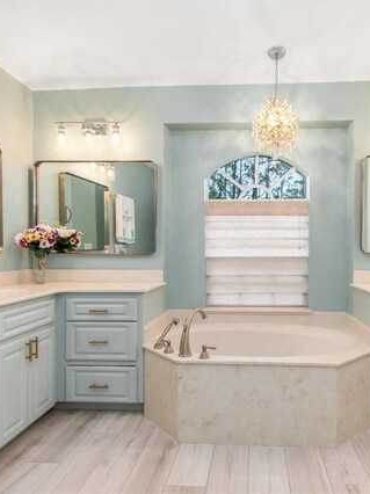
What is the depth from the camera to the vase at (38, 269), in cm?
313.1
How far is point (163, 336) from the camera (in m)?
2.62
